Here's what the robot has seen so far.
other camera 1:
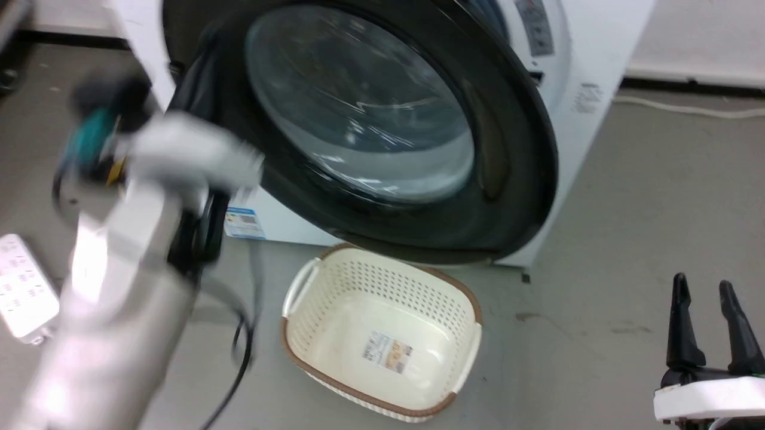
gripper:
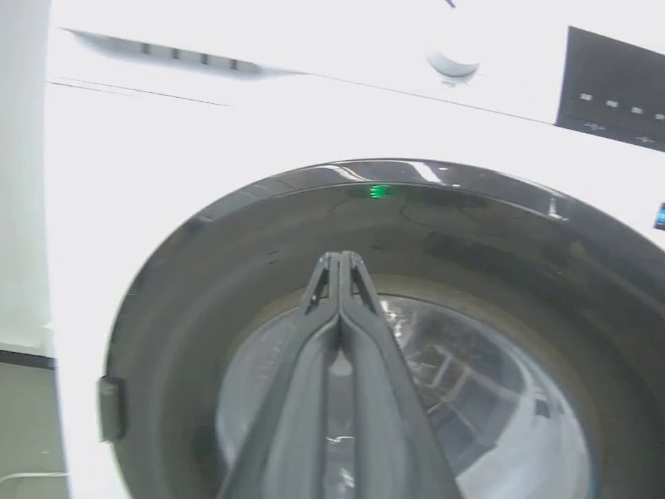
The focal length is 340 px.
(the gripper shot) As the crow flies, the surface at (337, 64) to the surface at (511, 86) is 15 centimeters.
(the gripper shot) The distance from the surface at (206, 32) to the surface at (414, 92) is 17 centimeters.
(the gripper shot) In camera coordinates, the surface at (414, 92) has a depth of 27 centimeters.
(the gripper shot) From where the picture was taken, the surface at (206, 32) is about 26 centimeters away.
